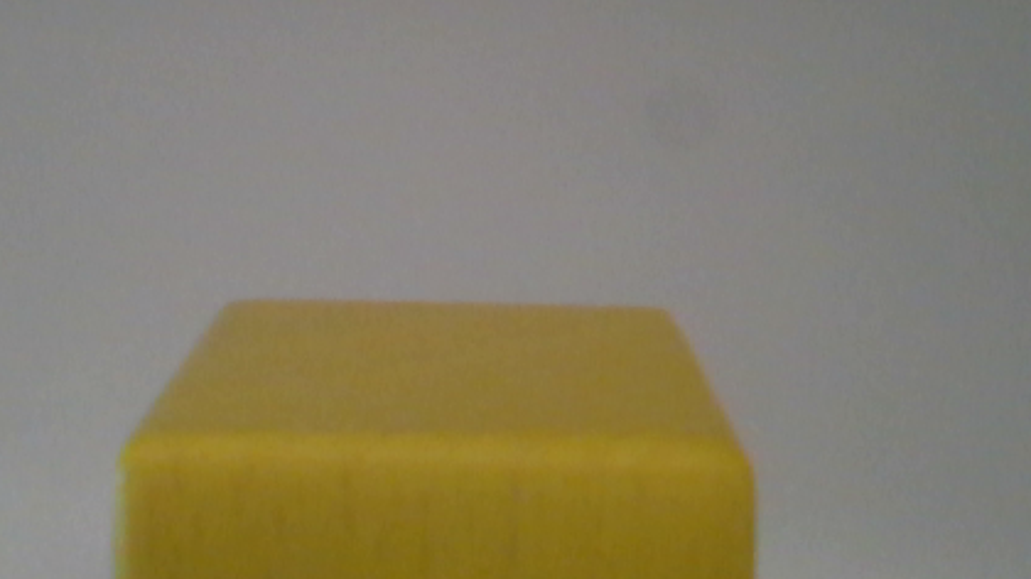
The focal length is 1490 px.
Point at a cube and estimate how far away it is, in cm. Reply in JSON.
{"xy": [389, 501], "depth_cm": 9.1}
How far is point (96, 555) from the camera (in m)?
0.31
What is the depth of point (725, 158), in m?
0.30
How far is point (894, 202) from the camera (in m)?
0.30
